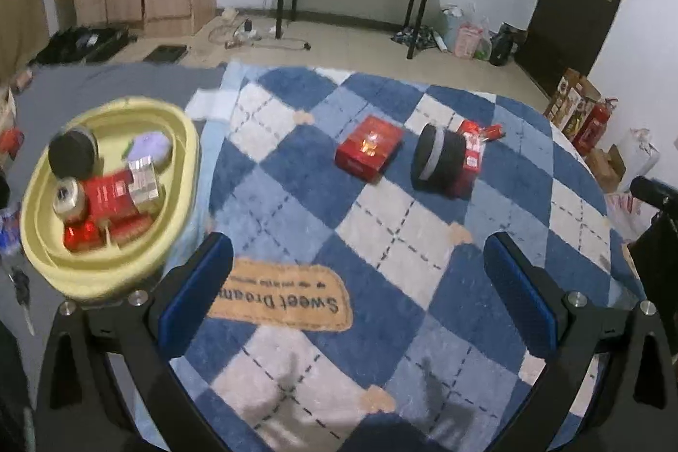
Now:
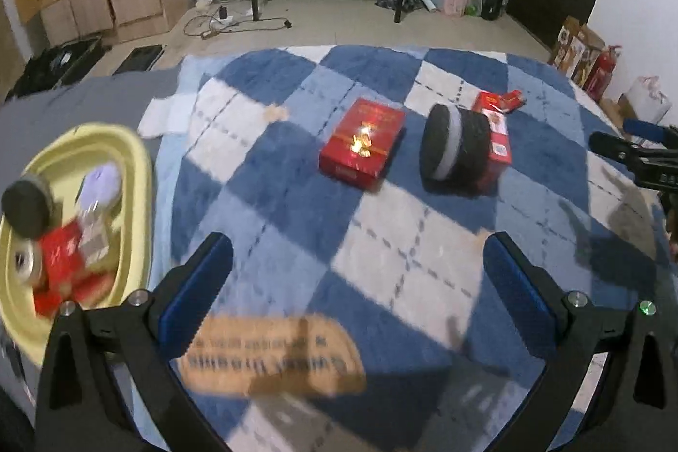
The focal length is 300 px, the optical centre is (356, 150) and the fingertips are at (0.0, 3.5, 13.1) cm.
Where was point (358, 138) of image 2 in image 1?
[367, 143]
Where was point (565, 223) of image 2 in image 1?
[525, 229]
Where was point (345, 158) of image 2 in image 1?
[355, 154]
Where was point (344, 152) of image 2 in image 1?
[354, 151]
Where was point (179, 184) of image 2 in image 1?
[220, 158]
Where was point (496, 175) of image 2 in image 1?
[470, 185]
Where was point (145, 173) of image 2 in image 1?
[194, 145]
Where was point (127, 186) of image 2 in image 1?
[176, 152]
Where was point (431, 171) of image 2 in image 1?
[418, 173]
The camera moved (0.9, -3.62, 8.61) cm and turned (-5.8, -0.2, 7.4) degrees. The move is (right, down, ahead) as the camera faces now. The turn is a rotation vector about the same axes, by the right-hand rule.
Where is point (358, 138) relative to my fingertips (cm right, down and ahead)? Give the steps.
In image 1: (367, 143)
Lens distortion: small
Corrected for the turn = (367, 143) rotated by (5.8, 0.2, -7.4) degrees = (365, 111)
Shift in y = 111 − 138 = -27 px
Pixels from centre = 111 − 150 = -39 px
Depth = (focal length × move down − pixels from centre × move ahead) / shift = (300 × (-3.62) − (-39) × 8.61) / (-27) = (-1086 − (-335.79)) / (-27) = -750.21 / (-27) = 27.8 cm
Right of the camera = (x − centre x) × depth / focal length = (358 − 356) × 27.8 / 300 = 0.2 cm
Down from the camera = (y − centre y) × depth / focal length = (138 − 150) × 27.8 / 300 = -1.1 cm
Offset = (right, down, depth) − fingertips = (0.2, -1.1, 27.8) − (0.0, 3.5, 13.1) = (0.2, -4.6, 14.7) cm
Between the fingers? no
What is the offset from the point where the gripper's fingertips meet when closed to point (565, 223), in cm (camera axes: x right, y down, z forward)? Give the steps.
In image 1: (525, 229)
Lens distortion: too large to triangulate
Depth ≈ 24.5 cm
Right of the camera ≈ 21.5 cm
Down from the camera ≈ 7.5 cm
Offset = (right, down, depth) − fingertips = (21.5, 7.5, 24.5) − (0.0, 3.5, 13.1) = (21.5, 4.0, 11.4) cm
Between the fingers? no
